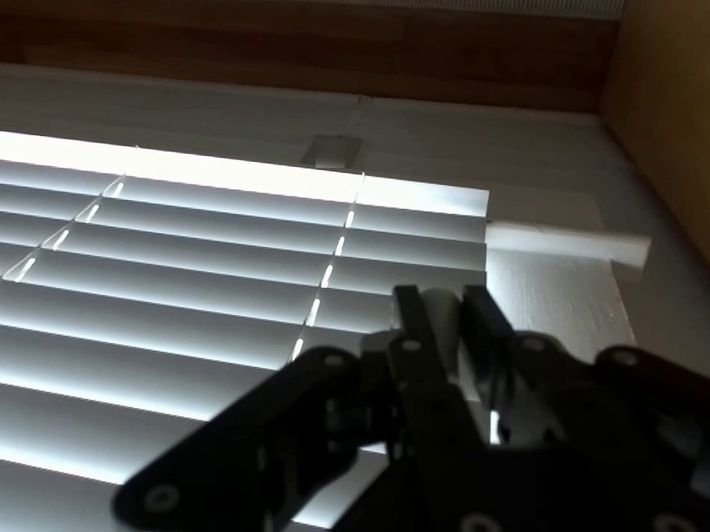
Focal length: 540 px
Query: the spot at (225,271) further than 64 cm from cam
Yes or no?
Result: No.
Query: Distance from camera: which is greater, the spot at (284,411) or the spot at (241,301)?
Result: The spot at (241,301).
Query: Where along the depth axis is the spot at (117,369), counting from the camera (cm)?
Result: 30.1 cm.
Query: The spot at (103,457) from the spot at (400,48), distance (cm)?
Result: 86.9 cm.
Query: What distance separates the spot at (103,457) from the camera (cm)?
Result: 26.0 cm.
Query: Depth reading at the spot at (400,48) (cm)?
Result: 95.8 cm.
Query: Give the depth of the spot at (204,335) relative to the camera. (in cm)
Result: 32.8 cm.
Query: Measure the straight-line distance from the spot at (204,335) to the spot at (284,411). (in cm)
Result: 23.9 cm.
